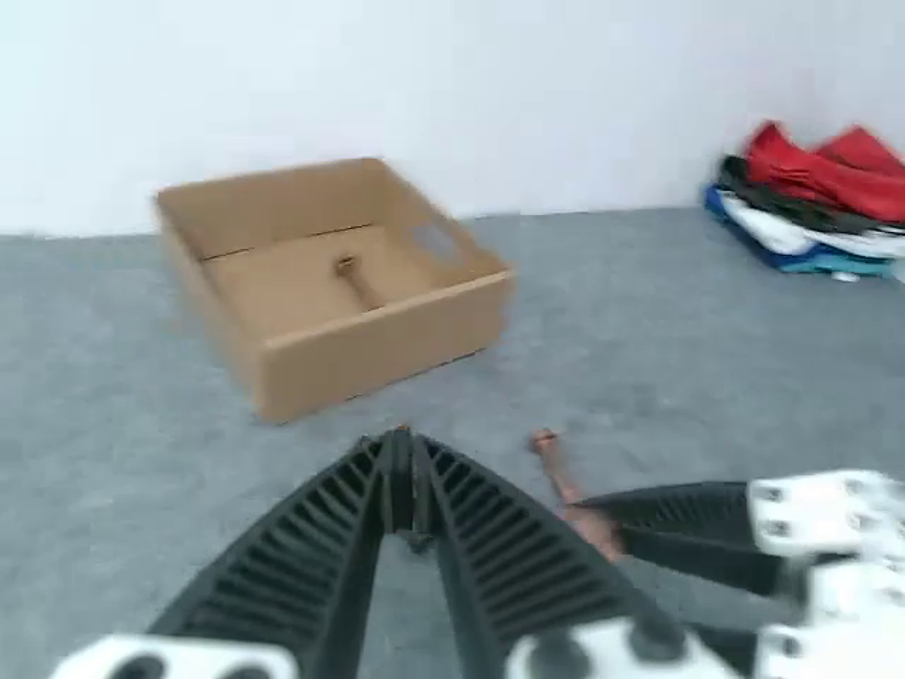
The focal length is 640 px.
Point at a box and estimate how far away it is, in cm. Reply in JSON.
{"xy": [383, 347], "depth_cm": 40.0}
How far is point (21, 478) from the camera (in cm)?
33.6
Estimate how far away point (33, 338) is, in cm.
41.1
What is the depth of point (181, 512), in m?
0.338
